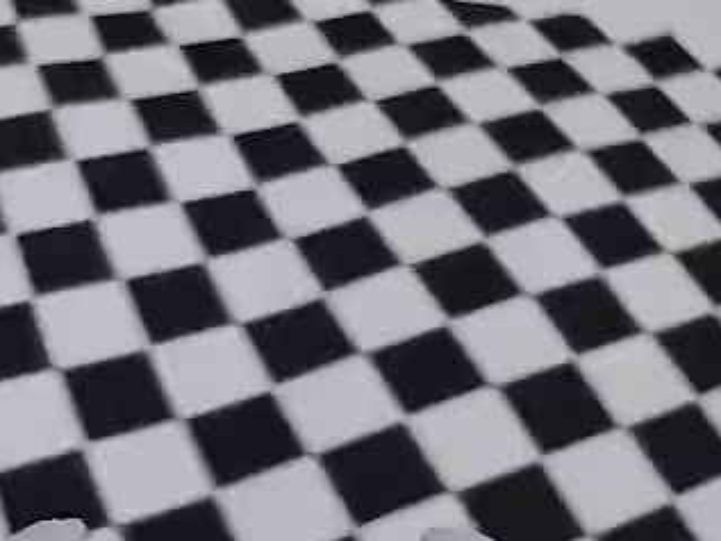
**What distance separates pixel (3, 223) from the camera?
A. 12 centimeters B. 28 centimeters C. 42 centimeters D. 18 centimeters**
B.

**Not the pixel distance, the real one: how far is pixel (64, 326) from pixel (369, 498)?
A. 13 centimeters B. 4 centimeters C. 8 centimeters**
C.

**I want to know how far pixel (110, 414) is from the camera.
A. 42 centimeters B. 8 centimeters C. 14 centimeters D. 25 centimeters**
D.

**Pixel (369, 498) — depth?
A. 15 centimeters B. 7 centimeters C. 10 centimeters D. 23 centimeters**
D.

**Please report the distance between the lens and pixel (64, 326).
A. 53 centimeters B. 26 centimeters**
B.

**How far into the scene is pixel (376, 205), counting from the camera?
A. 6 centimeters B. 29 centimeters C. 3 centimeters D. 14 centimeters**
B.

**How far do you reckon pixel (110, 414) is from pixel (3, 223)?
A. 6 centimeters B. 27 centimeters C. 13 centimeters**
A.

